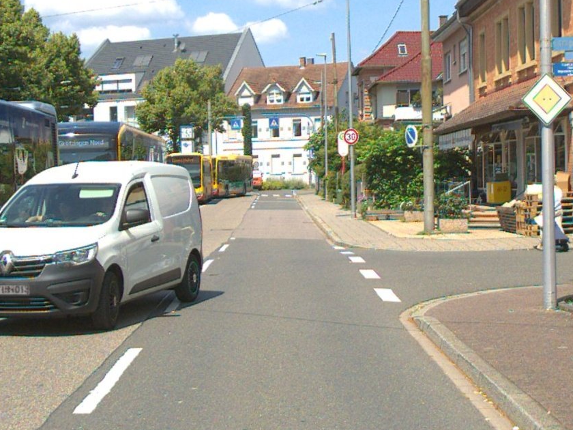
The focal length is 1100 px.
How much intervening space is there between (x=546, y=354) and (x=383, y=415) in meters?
2.43

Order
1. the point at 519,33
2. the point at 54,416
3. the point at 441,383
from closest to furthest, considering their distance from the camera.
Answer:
1. the point at 54,416
2. the point at 441,383
3. the point at 519,33

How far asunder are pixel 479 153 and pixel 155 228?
2823 cm

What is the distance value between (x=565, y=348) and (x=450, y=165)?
32051mm

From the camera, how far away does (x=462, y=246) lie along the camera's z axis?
26.1 m

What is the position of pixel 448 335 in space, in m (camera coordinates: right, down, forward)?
(1.58, 1.12, 10.72)

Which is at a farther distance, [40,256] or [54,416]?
[40,256]

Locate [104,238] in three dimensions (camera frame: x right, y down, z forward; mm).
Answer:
(-1991, 247, 12102)

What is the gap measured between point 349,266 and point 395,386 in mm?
11355

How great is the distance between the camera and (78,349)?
10576 millimetres

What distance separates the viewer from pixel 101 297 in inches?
466

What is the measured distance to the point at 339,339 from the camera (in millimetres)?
11255

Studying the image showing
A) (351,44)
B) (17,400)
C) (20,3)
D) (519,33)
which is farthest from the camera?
(20,3)

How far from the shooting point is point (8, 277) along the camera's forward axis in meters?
11.7

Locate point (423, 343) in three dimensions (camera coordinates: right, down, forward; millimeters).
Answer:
(1364, 1218, 10973)

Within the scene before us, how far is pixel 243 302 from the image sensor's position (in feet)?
47.8

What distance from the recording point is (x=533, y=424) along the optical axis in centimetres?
711

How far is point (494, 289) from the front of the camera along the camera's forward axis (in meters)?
16.9

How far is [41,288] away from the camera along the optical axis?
1166cm

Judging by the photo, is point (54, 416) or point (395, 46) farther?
point (395, 46)

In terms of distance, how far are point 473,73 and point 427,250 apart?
1783 centimetres

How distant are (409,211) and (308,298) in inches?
930

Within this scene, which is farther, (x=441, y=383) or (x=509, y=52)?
(x=509, y=52)
